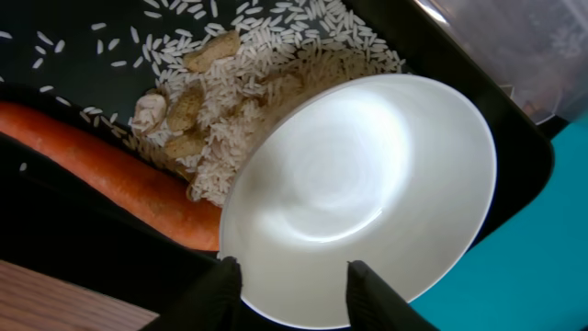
Q: how far are the fingertips from the orange carrot, in millimeters? Reply in plain English.
Estimated at 103 millimetres.

Left or right of the gripper: the black tray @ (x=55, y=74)? Reply in plain English.
Left!

How far is the black tray from me, looking through this camera, in millimeters? Reply in plain English.
Somewhere near 137 millimetres.

How far are the fingers' ends from the white bowl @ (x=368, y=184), in millimeters? Reply in plain English.
Roughly 85 millimetres.

From the wrist camera's point of view, how high or low is the black tray relative to the gripper's aim, in millimeters? Reply in plain English.
Estimate: 50 millimetres up.

